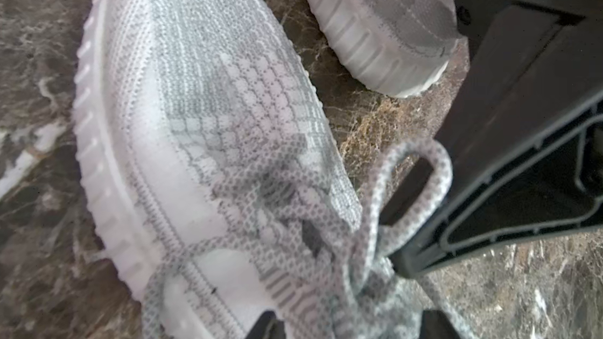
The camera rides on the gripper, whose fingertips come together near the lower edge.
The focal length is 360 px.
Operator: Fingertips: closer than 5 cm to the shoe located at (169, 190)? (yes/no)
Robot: no
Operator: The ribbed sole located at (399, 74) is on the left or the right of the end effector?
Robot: right
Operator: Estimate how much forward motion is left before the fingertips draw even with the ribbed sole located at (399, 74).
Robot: 12.0 cm
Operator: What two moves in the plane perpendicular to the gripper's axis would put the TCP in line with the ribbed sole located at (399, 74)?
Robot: 2.4 cm to the right, 2.3 cm up
